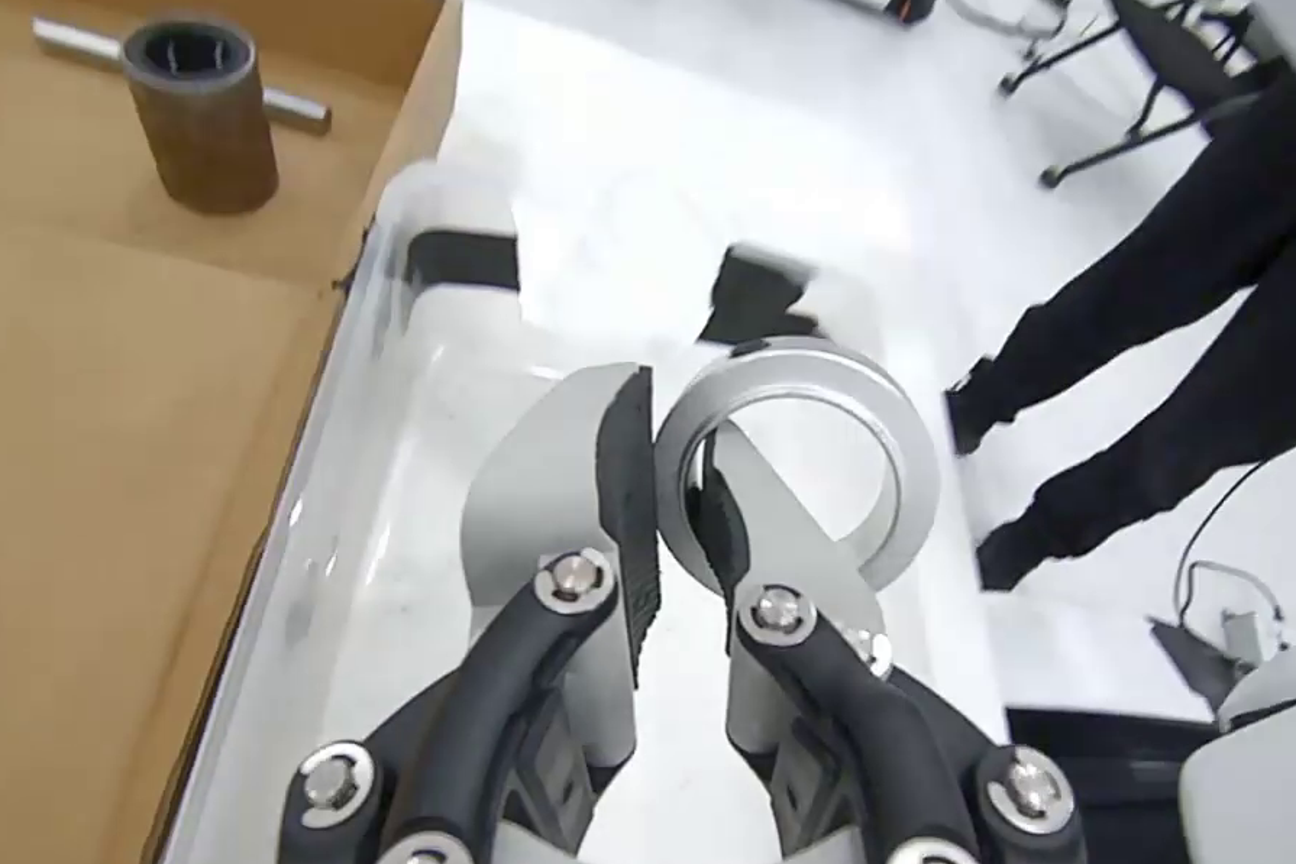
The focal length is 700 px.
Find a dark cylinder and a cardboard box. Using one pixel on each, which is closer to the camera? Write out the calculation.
Dark cylinder: at (197, 87), depth ≈ 27.2 cm
Cardboard box: at (42, 385), depth ≈ 20.8 cm
Comparison: 20.8 < 27.2
Closer to the camera: cardboard box
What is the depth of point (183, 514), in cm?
20.8
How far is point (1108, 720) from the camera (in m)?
0.72
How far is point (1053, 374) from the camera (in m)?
1.02
